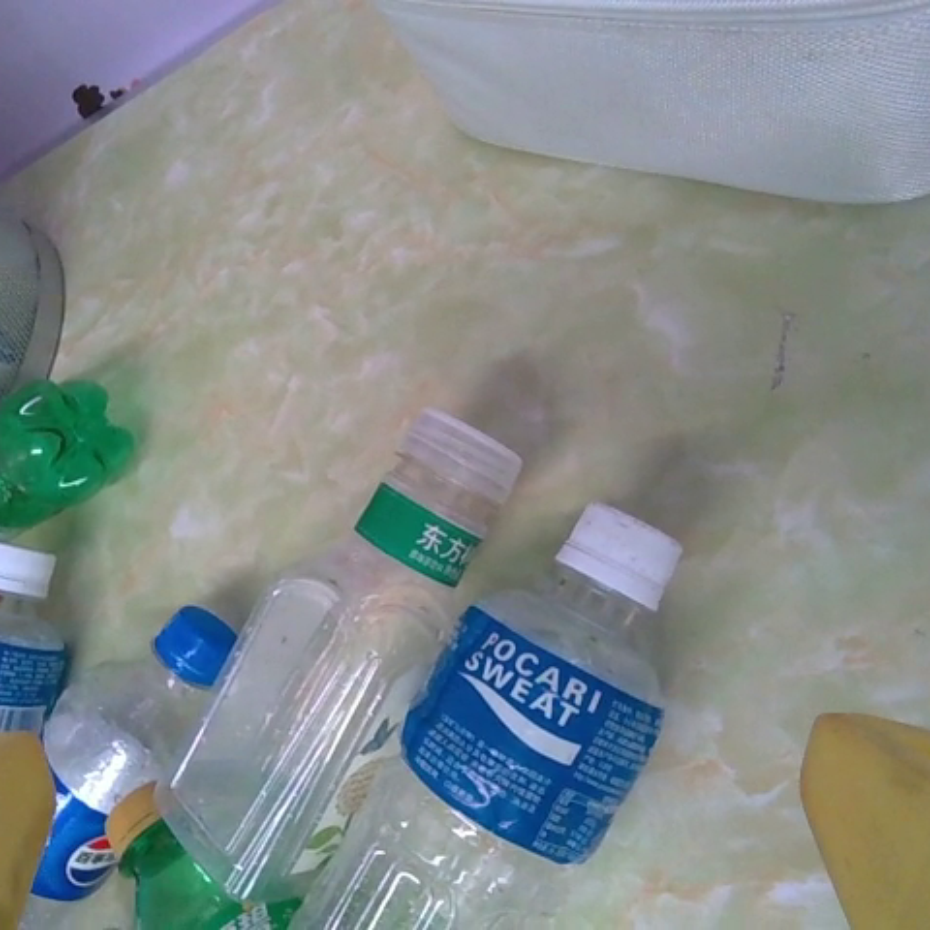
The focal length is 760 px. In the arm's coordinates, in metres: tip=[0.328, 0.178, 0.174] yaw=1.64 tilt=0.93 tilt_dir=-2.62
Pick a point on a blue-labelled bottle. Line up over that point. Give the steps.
Blue-labelled bottle: pixel (531, 739)
Spot straight below the gripper: (703, 753)
Gap right in the image ≈ -0.028 m
Gap up in the image ≈ 0.005 m
Image right, in the arm's axes = (cos(yaw), sin(yaw)) = (cos(1.64), sin(1.64)) = (-0.069, 0.998)
Image up, in the arm's axes = (-sin(yaw), cos(yaw)) = (-0.998, -0.069)
Move = gap right × image right + gap up × image up = -0.028 × (-0.069, 0.998) + 0.005 × (-0.998, -0.069) = (-0.003, -0.028) m
New position = tip + move = (0.328, 0.178) + (-0.003, -0.028) = (0.325, 0.150) m
Length of the move = √((-0.003)² + (-0.028)²) = 0.028 m
Lined up before the move (within 0.02 m)? 0.028 ≥ 0.02, so no
